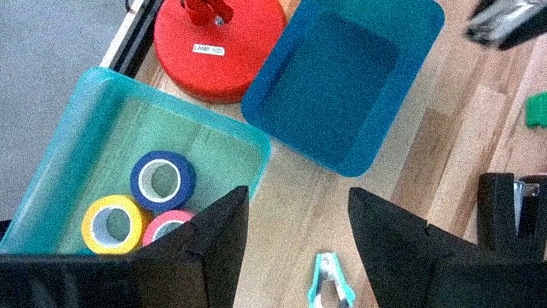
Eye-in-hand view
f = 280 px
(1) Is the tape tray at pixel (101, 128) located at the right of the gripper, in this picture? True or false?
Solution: False
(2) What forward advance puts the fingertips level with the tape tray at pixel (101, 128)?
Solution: That'd be 19.3cm.
